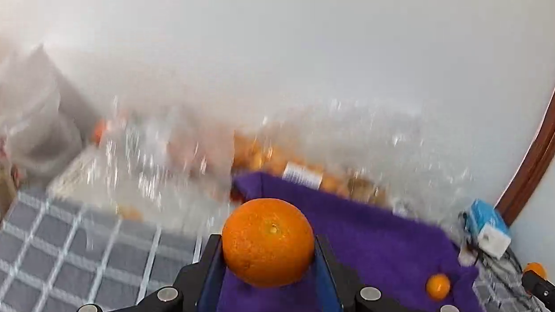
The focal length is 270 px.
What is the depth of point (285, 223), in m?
0.110
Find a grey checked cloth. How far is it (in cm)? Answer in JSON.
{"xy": [58, 256], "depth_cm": 18.9}
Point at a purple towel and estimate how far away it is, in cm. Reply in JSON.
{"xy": [394, 254], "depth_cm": 35.3}
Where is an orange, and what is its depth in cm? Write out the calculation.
Position in the image: (268, 238)
Endpoints: (222, 242), (313, 242)
Size in pixels = 313 − 222 = 91 px
Physical size ≈ 3.8 cm
Depth = focal length × physical size ÷ size in pixels = 270 × 3.8 ÷ 91 = 11.3 cm
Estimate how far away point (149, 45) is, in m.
0.399
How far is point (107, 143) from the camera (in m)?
0.272
